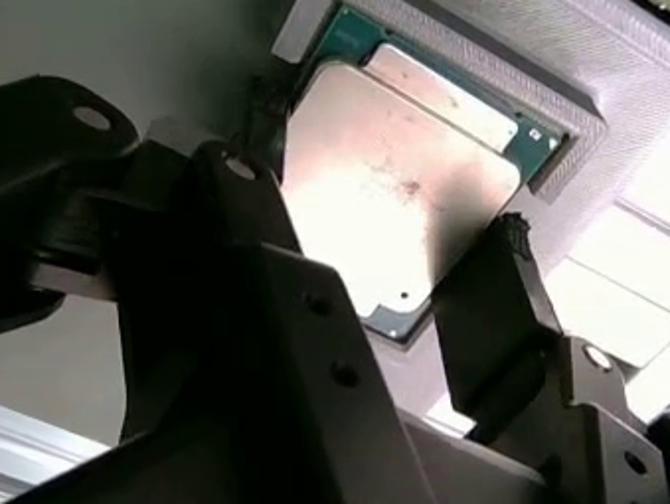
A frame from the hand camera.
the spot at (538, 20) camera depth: 141 mm
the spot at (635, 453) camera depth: 104 mm
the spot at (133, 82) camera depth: 148 mm
